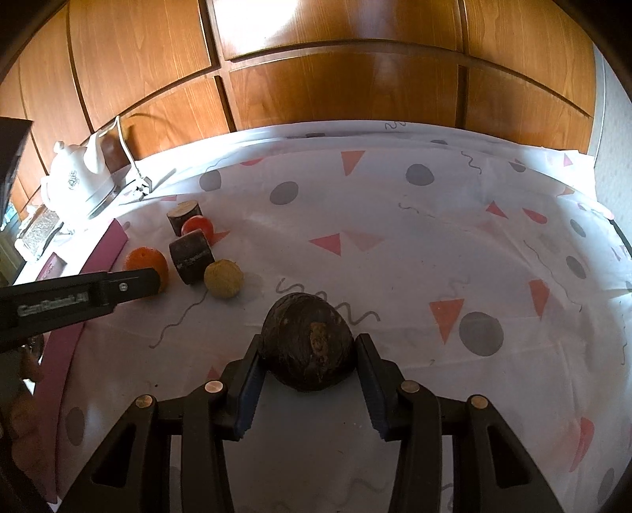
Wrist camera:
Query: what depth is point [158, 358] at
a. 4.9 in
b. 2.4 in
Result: a.
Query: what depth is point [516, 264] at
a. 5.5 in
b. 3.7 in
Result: a.
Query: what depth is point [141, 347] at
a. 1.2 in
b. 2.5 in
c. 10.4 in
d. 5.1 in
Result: d.
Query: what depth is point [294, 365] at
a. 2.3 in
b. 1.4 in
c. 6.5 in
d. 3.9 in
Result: d.
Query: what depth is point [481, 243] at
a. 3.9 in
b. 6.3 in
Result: b.
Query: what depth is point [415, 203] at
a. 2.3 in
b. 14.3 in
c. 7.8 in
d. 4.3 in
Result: c.
